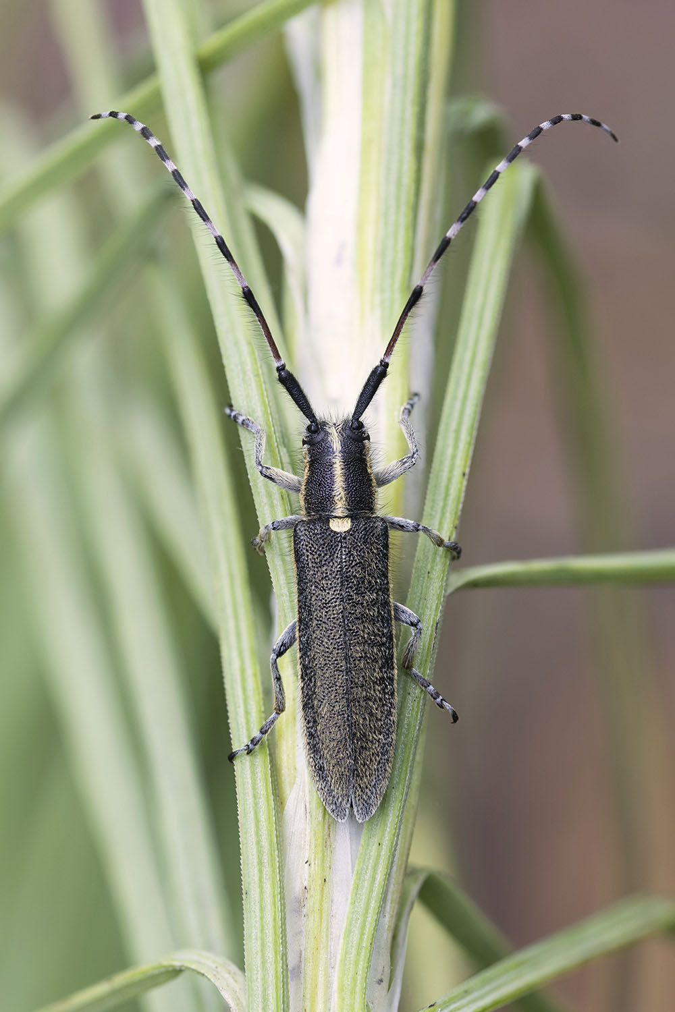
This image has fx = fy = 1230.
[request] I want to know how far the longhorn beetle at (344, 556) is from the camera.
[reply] Around 5.2 centimeters.
